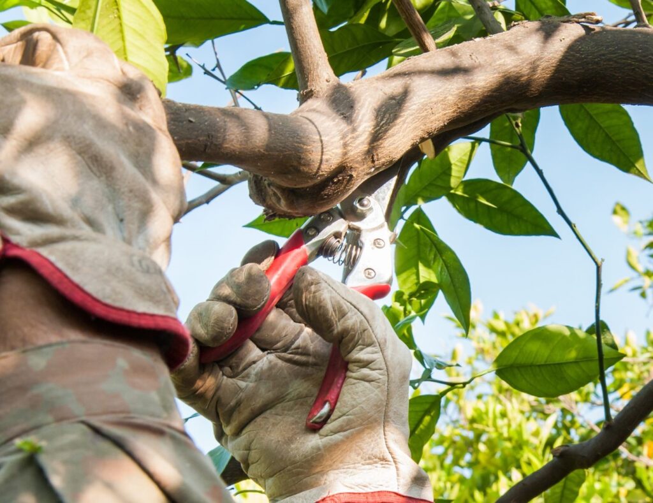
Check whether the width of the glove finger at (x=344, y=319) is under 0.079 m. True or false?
True

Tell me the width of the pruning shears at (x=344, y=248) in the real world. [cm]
Around 6.9 cm across.

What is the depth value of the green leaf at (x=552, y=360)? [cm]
Roughly 106.1 cm from the viewpoint.

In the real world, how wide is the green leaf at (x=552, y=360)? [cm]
5.0 cm or so.

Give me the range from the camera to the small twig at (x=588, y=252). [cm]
108.4 cm.

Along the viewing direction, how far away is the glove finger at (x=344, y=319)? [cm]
86.4 cm or so.

